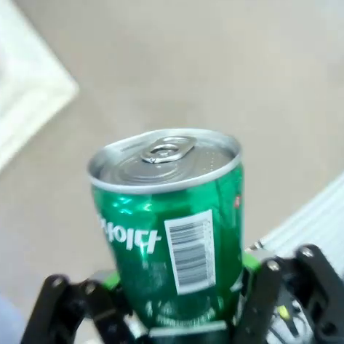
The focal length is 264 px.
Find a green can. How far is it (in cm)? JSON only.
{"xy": [171, 242], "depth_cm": 8.8}
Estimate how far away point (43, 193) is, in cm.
37.8
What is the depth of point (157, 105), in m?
0.353
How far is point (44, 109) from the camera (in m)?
0.337
